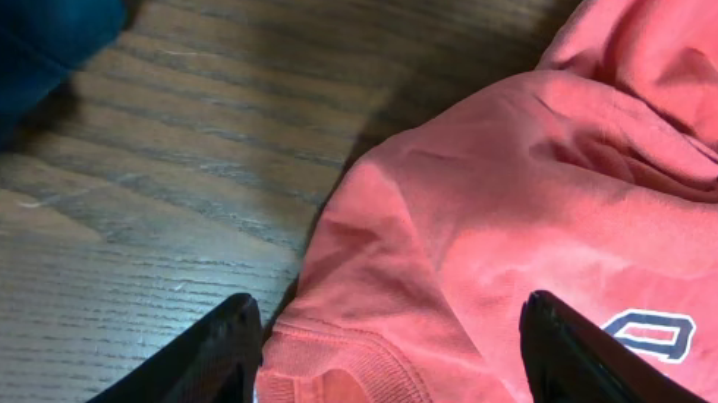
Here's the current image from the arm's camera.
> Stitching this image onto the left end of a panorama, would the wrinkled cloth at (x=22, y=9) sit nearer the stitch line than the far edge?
No.
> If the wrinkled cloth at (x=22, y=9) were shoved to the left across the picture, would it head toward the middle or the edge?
The edge.
